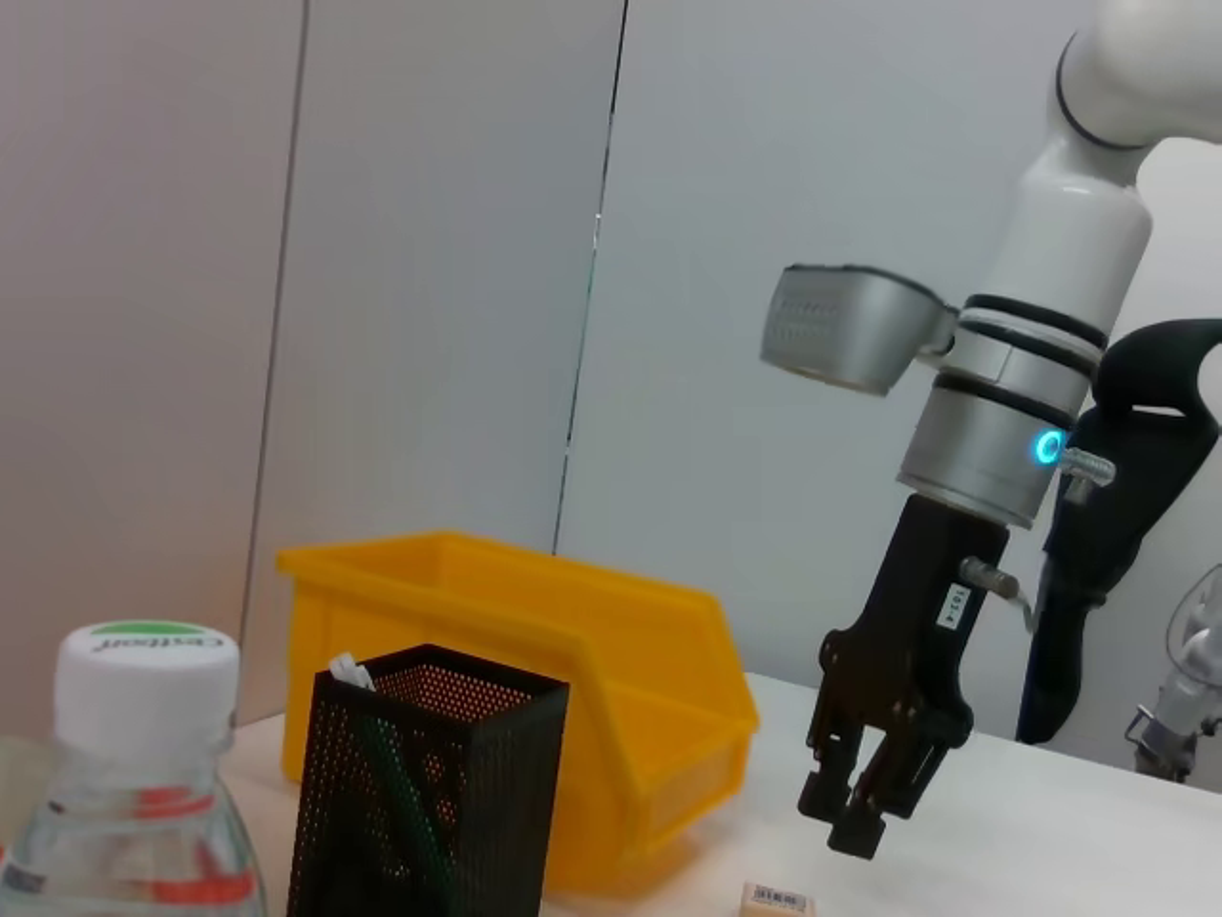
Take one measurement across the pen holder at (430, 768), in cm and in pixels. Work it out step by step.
Actual size ≈ 9.7 cm
Opposite edges: (305, 774), (553, 804)
Size in the image = sqrt((553 - 305)^2 + (804 - 774)^2) = 250 px
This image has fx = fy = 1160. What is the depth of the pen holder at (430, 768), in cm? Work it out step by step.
Depth = focal length * actual size / size in the image = 1160 * 9.7 / 250 = 45.0 cm
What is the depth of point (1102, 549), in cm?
223.6
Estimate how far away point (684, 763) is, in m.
0.535
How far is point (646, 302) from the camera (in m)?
0.985
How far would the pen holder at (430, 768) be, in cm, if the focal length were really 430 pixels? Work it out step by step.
Depth = focal length * actual size / size in the image = 430 * 9.7 / 250 = 16.7 cm
